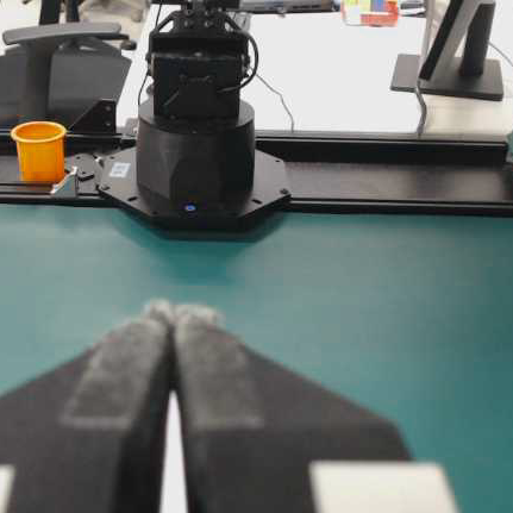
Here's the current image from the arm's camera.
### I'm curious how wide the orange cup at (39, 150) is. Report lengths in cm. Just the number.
5.4

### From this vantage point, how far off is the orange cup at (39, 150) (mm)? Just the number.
872

